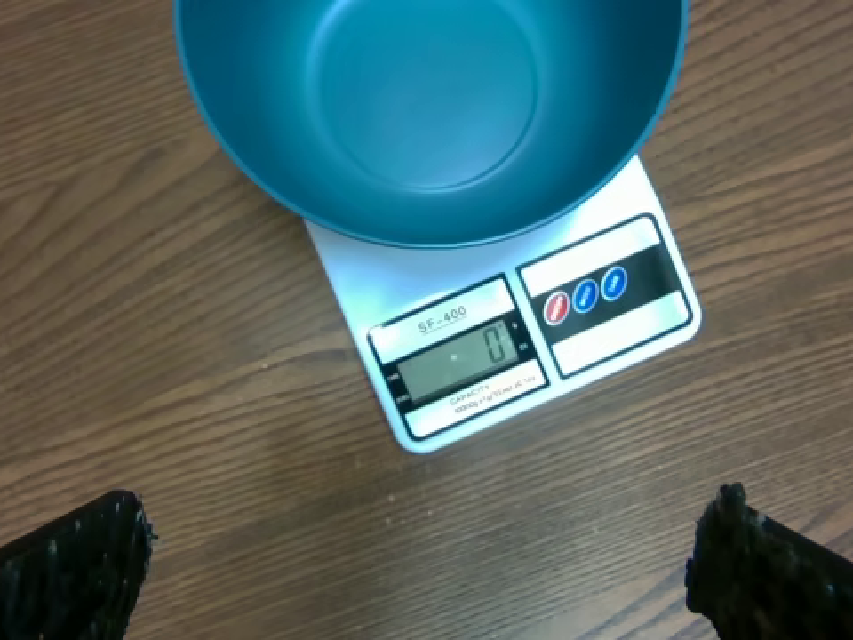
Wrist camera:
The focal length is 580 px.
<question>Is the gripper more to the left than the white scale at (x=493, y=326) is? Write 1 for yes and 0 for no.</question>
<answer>1</answer>
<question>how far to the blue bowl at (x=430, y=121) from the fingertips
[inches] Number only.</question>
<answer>7.7</answer>
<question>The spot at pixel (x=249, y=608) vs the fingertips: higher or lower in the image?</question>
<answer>lower</answer>
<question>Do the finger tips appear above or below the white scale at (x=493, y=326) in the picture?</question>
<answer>below</answer>
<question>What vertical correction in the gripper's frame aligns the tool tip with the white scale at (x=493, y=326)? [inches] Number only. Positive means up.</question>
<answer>-1.7</answer>
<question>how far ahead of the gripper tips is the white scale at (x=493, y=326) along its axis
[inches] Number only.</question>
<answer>6.4</answer>
